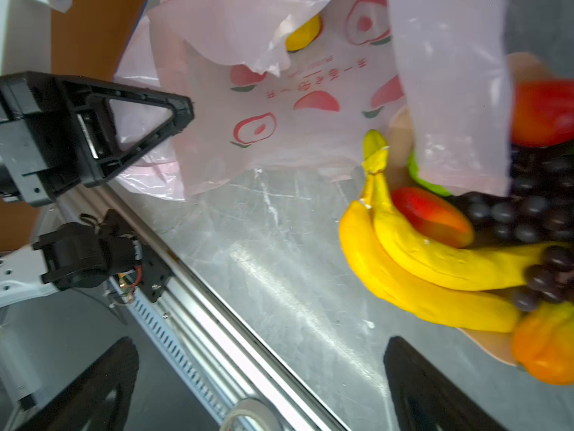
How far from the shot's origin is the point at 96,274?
368 millimetres

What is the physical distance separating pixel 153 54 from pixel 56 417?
0.191m

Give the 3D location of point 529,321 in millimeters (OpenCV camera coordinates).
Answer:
(194, 79, 229)

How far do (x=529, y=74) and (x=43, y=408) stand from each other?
1.212 ft

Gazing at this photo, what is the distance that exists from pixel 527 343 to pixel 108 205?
63.5 centimetres

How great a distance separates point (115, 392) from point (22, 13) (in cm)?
19.7

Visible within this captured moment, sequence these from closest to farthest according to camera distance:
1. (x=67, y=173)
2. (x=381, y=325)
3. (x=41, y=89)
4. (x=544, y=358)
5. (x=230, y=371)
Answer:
1. (x=41, y=89)
2. (x=67, y=173)
3. (x=544, y=358)
4. (x=381, y=325)
5. (x=230, y=371)

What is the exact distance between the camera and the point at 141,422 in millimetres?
462

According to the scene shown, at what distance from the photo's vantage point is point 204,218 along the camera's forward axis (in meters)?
0.424

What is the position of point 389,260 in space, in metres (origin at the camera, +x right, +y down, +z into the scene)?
(0.090, 0.037, 0.241)

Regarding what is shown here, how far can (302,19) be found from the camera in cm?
18.4

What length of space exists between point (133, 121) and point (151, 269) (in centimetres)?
34.9

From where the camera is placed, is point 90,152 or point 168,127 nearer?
point 90,152

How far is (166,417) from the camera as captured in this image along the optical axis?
444mm

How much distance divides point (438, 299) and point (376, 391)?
6.85 inches

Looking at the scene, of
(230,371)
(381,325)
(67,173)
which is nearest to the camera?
(67,173)

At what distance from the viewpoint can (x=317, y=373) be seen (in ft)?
1.192

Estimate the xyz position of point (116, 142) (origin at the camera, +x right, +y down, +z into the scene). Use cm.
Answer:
(-12.2, -4.9, 17.0)

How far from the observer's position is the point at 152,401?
0.454 meters

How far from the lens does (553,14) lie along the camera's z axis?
11.38 inches

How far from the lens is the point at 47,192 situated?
0.134m

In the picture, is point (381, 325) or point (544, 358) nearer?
point (544, 358)

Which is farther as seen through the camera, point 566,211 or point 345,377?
point 345,377
